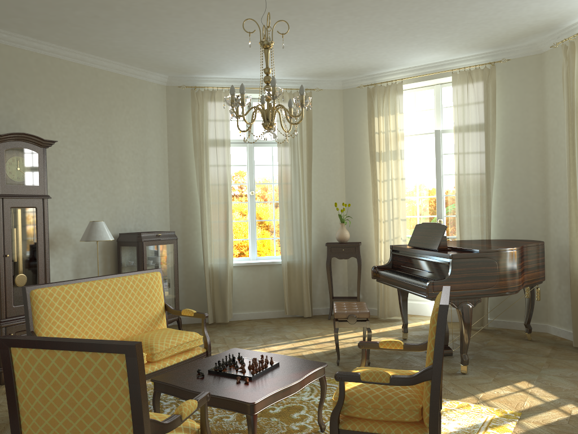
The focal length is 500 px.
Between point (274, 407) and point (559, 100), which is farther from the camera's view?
point (559, 100)

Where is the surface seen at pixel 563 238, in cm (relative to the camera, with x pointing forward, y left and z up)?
(598, -327, -26)

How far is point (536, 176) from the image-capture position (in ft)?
20.7

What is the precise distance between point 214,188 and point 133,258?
163cm

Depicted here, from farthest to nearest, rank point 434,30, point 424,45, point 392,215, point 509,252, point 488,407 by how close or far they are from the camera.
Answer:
point 392,215 → point 424,45 → point 434,30 → point 509,252 → point 488,407

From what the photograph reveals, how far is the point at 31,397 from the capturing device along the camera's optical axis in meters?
2.12

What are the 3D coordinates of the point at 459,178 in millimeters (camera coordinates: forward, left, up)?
(6599, -2244, 502)

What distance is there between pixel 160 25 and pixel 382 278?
12.3 feet

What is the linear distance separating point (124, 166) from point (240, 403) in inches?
180

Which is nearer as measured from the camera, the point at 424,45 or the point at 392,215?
the point at 424,45

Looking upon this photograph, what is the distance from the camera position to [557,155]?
19.8ft

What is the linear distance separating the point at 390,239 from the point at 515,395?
3.30 metres

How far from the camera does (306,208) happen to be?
24.8ft

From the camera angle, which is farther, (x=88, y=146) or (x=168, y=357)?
(x=88, y=146)

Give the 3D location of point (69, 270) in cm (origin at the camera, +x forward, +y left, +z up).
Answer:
(599, 263, -64)

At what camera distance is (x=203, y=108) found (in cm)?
729

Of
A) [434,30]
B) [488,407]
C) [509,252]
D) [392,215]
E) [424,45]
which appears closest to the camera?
[488,407]

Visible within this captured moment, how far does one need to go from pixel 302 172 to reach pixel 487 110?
2.67m

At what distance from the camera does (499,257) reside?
189 inches

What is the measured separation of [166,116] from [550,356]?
19.0 feet

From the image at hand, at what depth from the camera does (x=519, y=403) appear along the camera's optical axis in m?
4.03

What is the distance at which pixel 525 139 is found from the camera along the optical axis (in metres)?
6.37

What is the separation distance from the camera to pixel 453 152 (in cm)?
700
